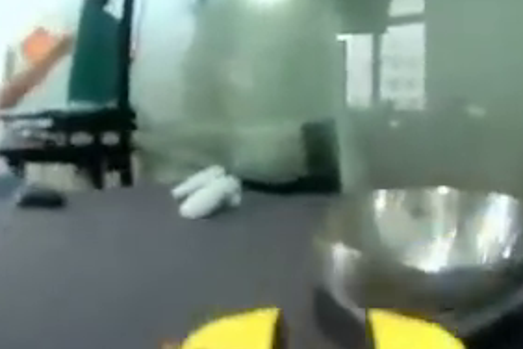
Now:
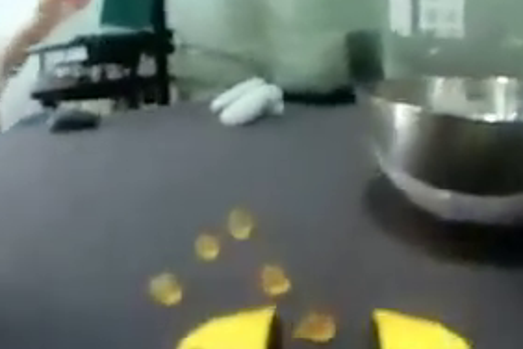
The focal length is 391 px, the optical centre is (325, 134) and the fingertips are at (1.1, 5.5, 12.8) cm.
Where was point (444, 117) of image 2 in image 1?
[386, 240]
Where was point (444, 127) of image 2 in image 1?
[386, 249]
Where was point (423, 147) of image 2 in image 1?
[364, 271]
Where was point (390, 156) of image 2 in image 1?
[328, 280]
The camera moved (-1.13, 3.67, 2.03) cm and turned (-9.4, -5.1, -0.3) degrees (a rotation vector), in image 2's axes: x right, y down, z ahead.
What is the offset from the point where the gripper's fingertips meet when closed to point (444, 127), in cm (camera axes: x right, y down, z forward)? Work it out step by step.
Match in image 1: (386, 249)
Lens distortion: too large to triangulate
Estimated depth ≈ 18.9 cm
Right of the camera ≈ 5.9 cm
Down from the camera ≈ -0.4 cm
Offset = (right, down, depth) - fingertips = (5.9, -0.4, 18.9) - (1.1, 5.5, 12.8) = (4.8, -5.9, 6.1) cm
Between the fingers? no
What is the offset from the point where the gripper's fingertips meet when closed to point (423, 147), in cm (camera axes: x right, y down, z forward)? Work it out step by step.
Match in image 1: (364, 271)
Lens distortion: too large to triangulate
Estimated depth ≈ 20.3 cm
Right of the camera = (x - centre x) × depth / focal length = (423 - 325) × 20.3 / 391 = 5.1 cm
Down from the camera = (y - centre y) × depth / focal length = (147 - 134) × 20.3 / 391 = 0.7 cm
Offset = (right, down, depth) - fingertips = (5.1, 0.7, 20.3) - (1.1, 5.5, 12.8) = (4.0, -4.8, 7.5) cm
Between the fingers? no
